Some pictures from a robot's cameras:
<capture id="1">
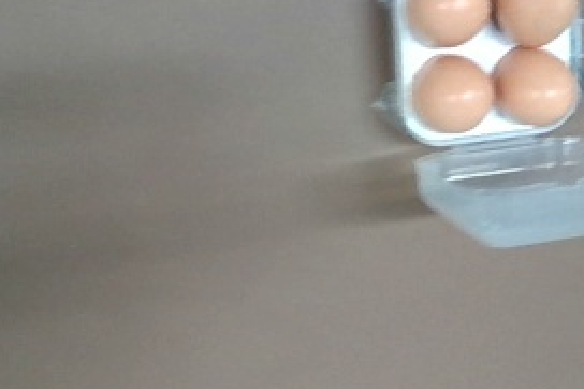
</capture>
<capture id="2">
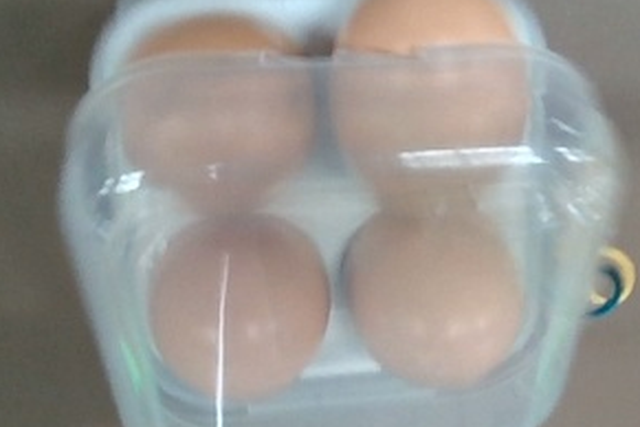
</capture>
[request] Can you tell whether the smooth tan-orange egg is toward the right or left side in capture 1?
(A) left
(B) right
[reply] B
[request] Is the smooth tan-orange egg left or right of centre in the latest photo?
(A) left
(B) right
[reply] A
